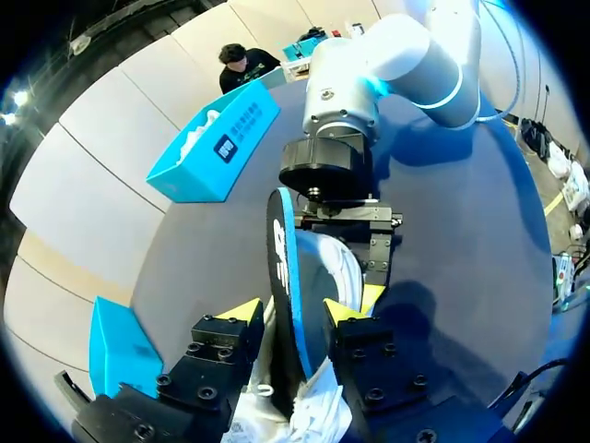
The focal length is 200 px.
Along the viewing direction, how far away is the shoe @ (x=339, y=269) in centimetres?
14.0
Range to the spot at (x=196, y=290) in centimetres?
33.4
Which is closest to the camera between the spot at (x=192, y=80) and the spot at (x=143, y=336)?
spot at (x=143, y=336)
